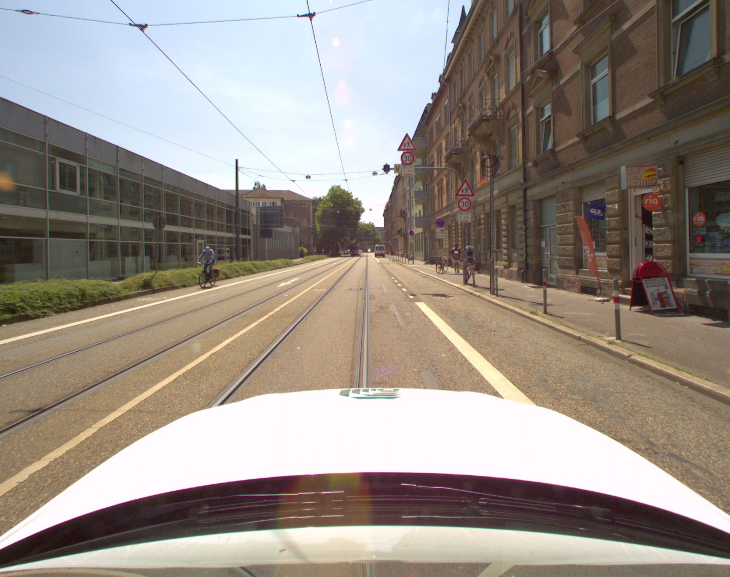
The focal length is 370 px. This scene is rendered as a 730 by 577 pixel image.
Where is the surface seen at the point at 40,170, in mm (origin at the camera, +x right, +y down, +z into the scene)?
(-13323, -4811, 14711)

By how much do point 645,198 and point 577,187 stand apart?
354 centimetres

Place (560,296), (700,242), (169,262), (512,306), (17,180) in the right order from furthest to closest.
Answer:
1. (169,262)
2. (17,180)
3. (560,296)
4. (512,306)
5. (700,242)

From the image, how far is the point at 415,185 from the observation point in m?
47.8

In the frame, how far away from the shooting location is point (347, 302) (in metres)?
11.2

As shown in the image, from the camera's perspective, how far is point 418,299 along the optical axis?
1176 centimetres

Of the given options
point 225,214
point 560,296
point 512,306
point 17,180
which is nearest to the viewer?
point 512,306

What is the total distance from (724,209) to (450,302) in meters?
6.42

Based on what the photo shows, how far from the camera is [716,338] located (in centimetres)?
592

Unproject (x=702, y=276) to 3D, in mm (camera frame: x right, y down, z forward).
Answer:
(6963, -264, 7637)

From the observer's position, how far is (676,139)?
762 cm

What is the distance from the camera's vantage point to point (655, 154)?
8.10m

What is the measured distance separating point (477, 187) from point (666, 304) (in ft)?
49.0

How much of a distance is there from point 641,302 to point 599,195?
380 centimetres

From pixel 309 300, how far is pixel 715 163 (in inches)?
401

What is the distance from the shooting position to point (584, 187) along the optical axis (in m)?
11.3

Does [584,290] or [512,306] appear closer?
[512,306]

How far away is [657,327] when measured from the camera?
6826mm

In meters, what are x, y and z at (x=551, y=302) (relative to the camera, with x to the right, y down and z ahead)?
(5.16, 0.33, 10.29)

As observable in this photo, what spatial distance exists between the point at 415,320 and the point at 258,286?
1007 centimetres

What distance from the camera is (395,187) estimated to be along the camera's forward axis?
7576 centimetres

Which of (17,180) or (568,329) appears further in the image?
(17,180)

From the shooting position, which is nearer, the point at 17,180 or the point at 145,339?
the point at 145,339
